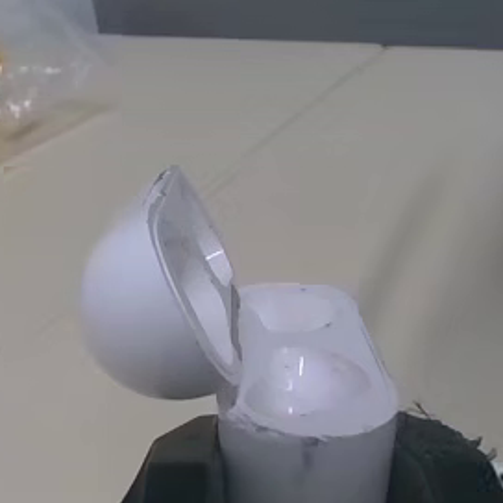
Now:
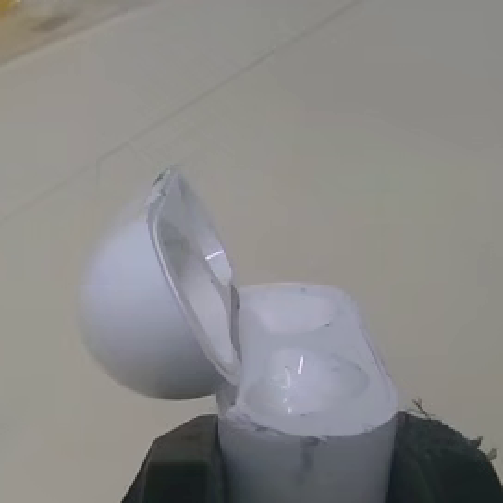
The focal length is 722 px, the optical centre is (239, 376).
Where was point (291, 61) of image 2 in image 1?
[265, 161]
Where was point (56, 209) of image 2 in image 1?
[49, 328]
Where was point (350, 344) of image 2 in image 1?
moved
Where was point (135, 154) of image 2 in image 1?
hidden
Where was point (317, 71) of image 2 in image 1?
[292, 169]
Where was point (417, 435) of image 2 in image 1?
on the gripper
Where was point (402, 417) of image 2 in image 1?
on the gripper
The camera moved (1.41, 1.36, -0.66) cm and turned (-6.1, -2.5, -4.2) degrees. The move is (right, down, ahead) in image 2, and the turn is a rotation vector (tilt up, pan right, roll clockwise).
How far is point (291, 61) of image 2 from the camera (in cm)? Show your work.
Match in image 1: (265, 161)
Lens distortion: small
Without the rotation = (265, 161) rotated by (6.1, 2.5, 4.2) degrees = (317, 77)
Shift in x = 317 - 291 = 26 px
Pixels from centre = 317 - 239 = 78 px
Depth = (focal length × move right - pixels from centre × move ahead) / shift = (722 × 1.41 - 78 × (-0.66)) / 26 = (1018.02 - (-51.48)) / 26 = 1069.5 / 26 = 41.1 cm
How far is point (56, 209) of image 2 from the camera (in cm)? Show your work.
Match in image 1: (49, 328)
Lens distortion: small
Without the rotation = (49, 328) rotated by (6.1, 2.5, 4.2) degrees = (87, 238)
Shift in x = 87 - 56 = 31 px
Pixels from centre = 87 - 239 = -152 px
Depth = (focal length × move right - pixels from centre × move ahead) / shift = (722 × 1.41 - (-152) × (-0.66)) / 31 = (1018.02 - 100.32) / 31 = 917.7 / 31 = 29.6 cm
